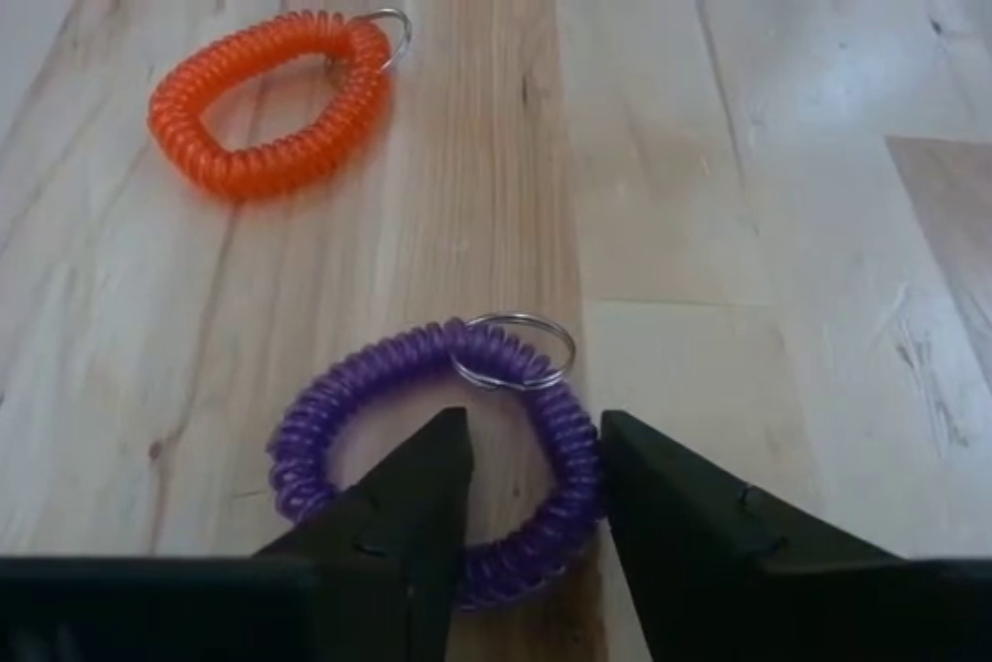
Q1. Say how far the tool tip is from the purple keychain at [574, 458]. (in centimeters)
A1. 1.8 cm

